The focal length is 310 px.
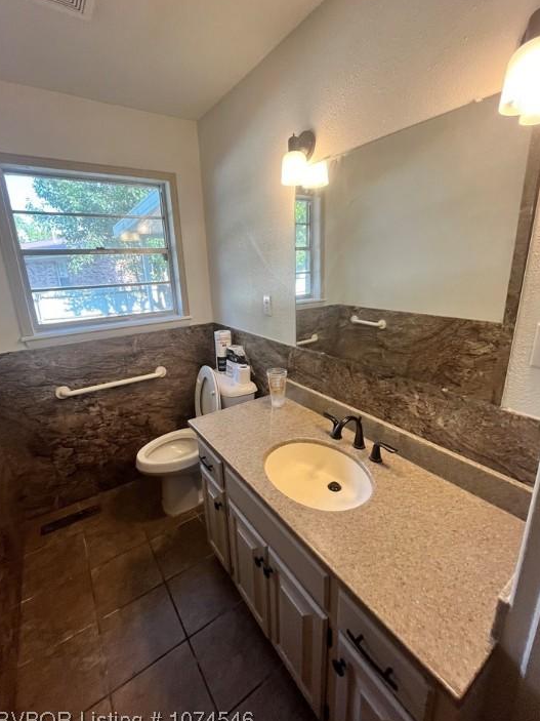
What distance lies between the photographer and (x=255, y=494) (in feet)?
3.42

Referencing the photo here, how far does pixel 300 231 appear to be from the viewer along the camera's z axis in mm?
1427

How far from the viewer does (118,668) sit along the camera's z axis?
1277 millimetres

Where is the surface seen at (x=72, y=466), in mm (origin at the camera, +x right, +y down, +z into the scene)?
(-1315, 693, 2032)

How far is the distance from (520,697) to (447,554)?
240 millimetres

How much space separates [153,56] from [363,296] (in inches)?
57.6

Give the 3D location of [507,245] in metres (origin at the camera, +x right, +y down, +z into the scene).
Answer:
(0.64, -0.31, 0.83)

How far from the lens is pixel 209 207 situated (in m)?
2.08

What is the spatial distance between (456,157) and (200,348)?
6.17 feet

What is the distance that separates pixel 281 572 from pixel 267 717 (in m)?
0.59

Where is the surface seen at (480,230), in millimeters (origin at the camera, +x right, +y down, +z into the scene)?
(603, -378, 881)

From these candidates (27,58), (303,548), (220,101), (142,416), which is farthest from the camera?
(142,416)

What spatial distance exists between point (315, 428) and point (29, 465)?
179cm

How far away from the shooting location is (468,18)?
2.59ft

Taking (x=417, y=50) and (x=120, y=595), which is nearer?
(x=417, y=50)

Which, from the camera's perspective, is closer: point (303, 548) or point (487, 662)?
point (487, 662)

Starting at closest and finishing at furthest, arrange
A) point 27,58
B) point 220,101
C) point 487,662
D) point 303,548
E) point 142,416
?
point 487,662 < point 303,548 < point 27,58 < point 220,101 < point 142,416

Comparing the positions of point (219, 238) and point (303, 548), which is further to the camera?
point (219, 238)

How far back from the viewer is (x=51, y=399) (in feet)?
6.12

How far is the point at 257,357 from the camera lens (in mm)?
1899

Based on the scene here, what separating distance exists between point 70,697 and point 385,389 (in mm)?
1666

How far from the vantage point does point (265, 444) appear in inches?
50.0

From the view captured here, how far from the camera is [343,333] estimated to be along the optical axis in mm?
1336
